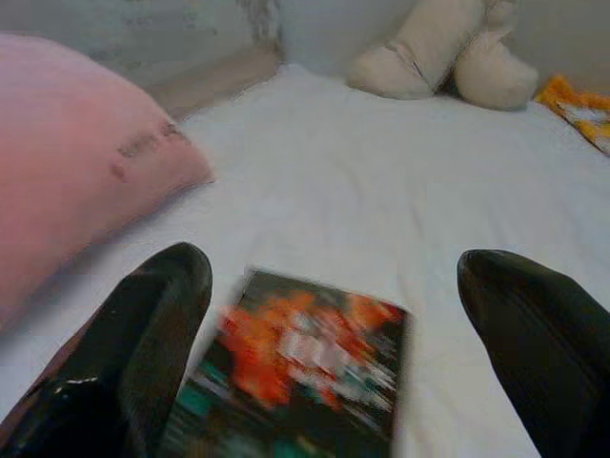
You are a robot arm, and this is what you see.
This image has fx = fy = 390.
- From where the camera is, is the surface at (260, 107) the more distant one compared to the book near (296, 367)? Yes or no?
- Yes
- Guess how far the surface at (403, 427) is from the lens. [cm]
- Approximately 24.2 cm
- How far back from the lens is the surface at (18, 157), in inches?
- Approximately 10.9 in
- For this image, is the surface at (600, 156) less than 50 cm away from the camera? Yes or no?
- No
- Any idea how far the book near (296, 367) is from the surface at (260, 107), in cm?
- Approximately 64.1 cm
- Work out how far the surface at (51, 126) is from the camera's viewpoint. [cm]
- Approximately 30.6 cm
